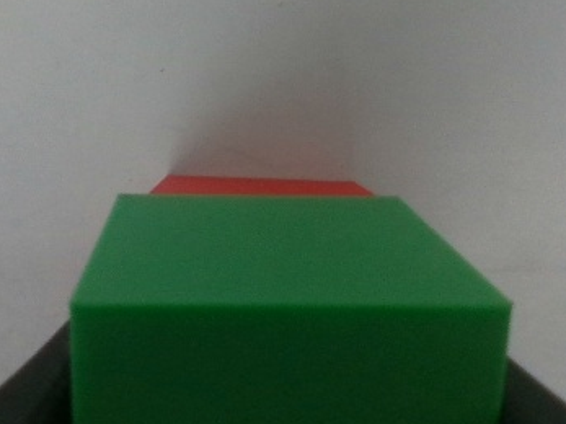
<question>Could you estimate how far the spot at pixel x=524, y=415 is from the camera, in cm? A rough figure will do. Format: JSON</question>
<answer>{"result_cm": 9}</answer>
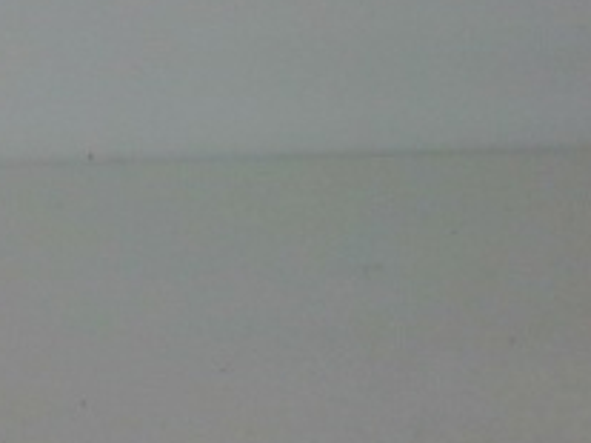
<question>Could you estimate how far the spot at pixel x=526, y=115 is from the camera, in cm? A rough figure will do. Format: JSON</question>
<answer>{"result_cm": 66}</answer>
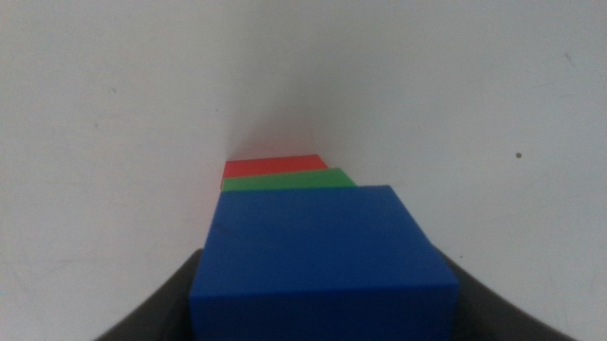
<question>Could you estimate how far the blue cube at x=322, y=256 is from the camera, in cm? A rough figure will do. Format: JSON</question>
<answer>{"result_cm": 11}</answer>
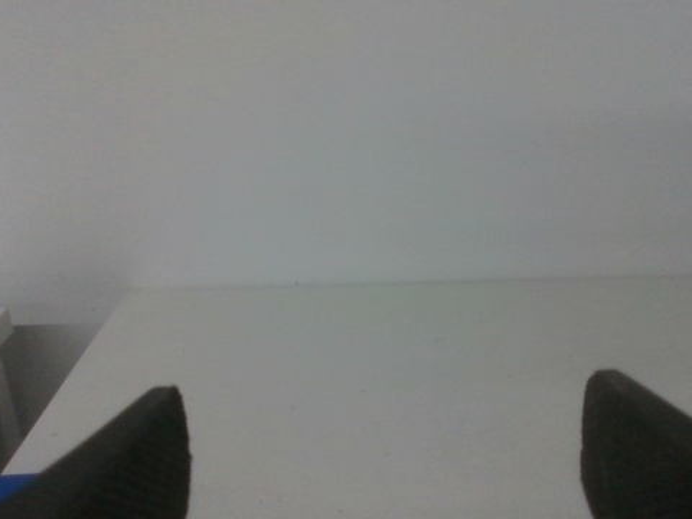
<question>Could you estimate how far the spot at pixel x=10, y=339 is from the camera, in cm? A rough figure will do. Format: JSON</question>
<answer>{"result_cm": 69}</answer>
